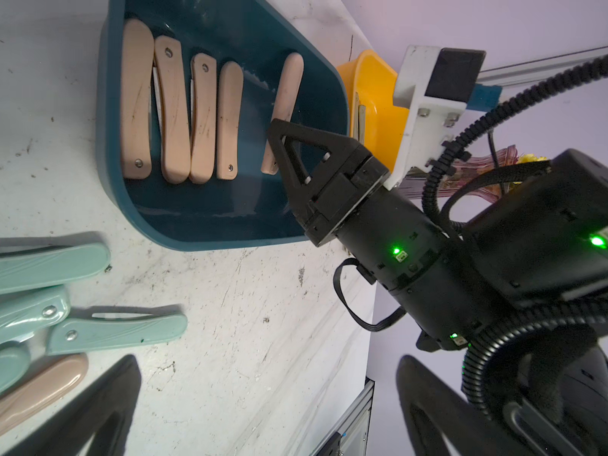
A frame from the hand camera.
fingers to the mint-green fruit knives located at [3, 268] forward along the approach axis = 2.1 inches.
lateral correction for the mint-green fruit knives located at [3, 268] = Left.
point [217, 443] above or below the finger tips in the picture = Below.
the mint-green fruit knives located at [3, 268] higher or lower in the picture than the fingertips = Higher.
